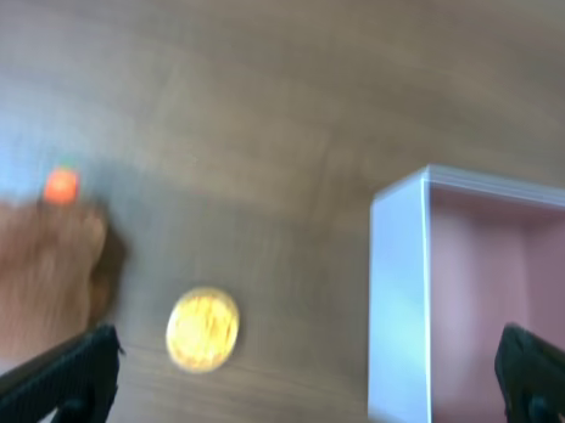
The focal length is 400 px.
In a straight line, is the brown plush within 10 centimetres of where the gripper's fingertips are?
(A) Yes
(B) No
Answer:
B
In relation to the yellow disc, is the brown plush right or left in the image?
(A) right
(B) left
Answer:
B
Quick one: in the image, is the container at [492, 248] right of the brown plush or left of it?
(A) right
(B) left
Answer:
A
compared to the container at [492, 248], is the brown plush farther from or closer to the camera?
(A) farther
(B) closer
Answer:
B
